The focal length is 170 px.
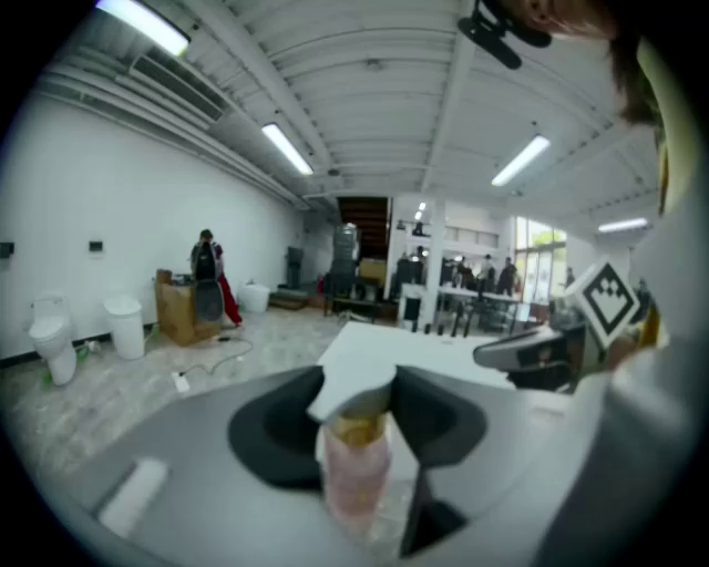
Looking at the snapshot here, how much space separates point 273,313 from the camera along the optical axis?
284.5 cm

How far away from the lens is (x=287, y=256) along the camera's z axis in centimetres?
420.3

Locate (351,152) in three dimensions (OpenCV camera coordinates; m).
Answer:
(-0.078, -2.135, 2.238)

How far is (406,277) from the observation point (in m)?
3.458

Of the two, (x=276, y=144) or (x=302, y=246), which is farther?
(x=302, y=246)

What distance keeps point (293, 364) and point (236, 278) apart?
2214 millimetres

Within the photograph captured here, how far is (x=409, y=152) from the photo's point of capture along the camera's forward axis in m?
2.097

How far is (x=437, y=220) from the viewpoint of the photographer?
9.825 feet

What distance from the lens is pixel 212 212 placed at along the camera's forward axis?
197.3 cm

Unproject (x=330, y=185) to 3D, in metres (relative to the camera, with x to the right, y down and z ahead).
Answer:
(-0.588, -2.286, 3.425)

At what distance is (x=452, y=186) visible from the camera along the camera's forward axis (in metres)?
2.805

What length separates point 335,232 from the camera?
3683 mm

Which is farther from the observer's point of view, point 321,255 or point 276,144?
point 321,255

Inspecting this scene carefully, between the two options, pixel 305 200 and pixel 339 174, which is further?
pixel 305 200

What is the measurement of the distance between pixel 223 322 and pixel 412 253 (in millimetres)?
4087

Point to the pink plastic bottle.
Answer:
(357, 471)

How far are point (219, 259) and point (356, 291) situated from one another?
2.420 meters

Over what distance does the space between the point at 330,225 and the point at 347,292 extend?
3.487m
